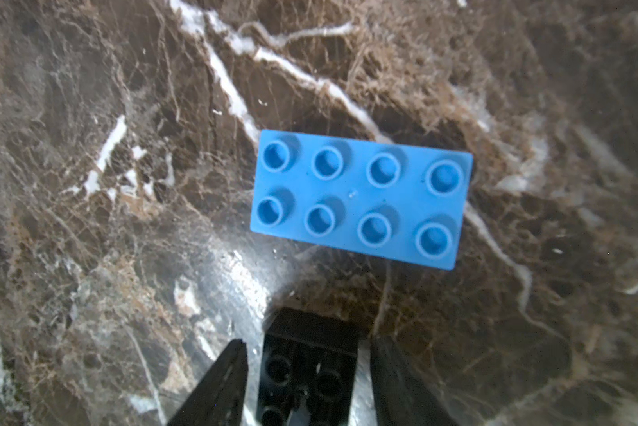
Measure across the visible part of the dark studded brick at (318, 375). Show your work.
Actual span ≈ 3.0 cm
Endpoints: (262, 369), (354, 380)
Span in the image = √((354 − 262)² + (380 − 369)²) = 93 px
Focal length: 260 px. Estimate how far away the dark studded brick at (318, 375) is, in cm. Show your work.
Distance from the camera = focal length × actual span ÷ span in the image = 260 × 3.0 ÷ 93 = 8.4 cm
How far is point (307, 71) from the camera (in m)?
0.101
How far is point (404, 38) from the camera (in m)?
0.093
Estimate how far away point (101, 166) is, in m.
0.122
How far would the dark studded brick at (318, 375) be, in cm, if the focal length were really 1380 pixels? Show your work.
Distance from the camera = focal length × actual span ÷ span in the image = 1380 × 3.0 ÷ 93 = 44.5 cm
